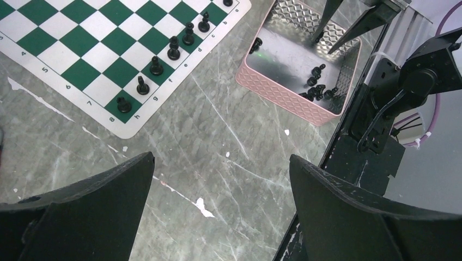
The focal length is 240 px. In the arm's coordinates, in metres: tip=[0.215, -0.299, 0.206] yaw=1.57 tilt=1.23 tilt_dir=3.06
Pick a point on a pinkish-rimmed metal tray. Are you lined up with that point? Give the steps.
Pinkish-rimmed metal tray: pixel (274, 69)
Where the gripper would land if lowered vertically: (193, 188)
Gap right in the picture ≈ 0.125 m
Gap up in the picture ≈ 0.203 m
Picture right, in the arm's axes = (cos(yaw), sin(yaw)) = (cos(1.57), sin(1.57)) = (0.001, 1.000)
Picture up, in the arm's axes = (-sin(yaw), cos(yaw)) = (-1.000, 0.001)
Move = gap right × picture right + gap up × picture up = 0.125 × (0.001, 1.000) + 0.203 × (-1.000, 0.001) = (-0.203, 0.125) m
Goal = tip + move = (0.215, -0.299) + (-0.203, 0.125) = (0.012, -0.174) m
Distance to move = √((-0.203)² + 0.125²) = 0.238 m
Lined up (within 0.02 m)? 0.238 ≥ 0.02, so no
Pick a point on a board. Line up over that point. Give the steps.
Board: pixel (85, 43)
Where the gripper would land if lowered vertically: (193, 188)
Gap right in the picture ≈ -0.171 m
Gap up in the picture ≈ 0.199 m
Picture right, in the arm's axes = (cos(yaw), sin(yaw)) = (cos(1.57), sin(1.57)) = (0.001, 1.000)
Picture up, in the arm's axes = (-sin(yaw), cos(yaw)) = (-1.000, 0.001)
Move = gap right × picture right + gap up × picture up = -0.171 × (0.001, 1.000) + 0.199 × (-1.000, 0.001) = (-0.199, -0.171) m
Goal = tip + move = (0.215, -0.299) + (-0.199, -0.171) = (0.016, -0.470) m
Distance to move = √((-0.199)² + (-0.171)²) = 0.262 m
Lined up to begin with (within 0.02 m)? 0.262 ≥ 0.02, so no
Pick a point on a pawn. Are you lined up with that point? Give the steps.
Pawn: pixel (174, 53)
Where the gripper would land if lowered vertically: (193, 188)
Gap right in the picture ≈ -0.045 m
Gap up in the picture ≈ 0.198 m
Picture right, in the arm's axes = (cos(yaw), sin(yaw)) = (cos(1.57), sin(1.57)) = (0.001, 1.000)
Picture up, in the arm's axes = (-sin(yaw), cos(yaw)) = (-1.000, 0.001)
Move = gap right × picture right + gap up × picture up = -0.045 × (0.001, 1.000) + 0.198 × (-1.000, 0.001) = (-0.198, -0.045) m
Goal = tip + move = (0.215, -0.299) + (-0.198, -0.045) = (0.017, -0.344) m
Distance to move = √((-0.198)² + (-0.045)²) = 0.203 m
Lined up (within 0.02 m)? 0.203 ≥ 0.02, so no
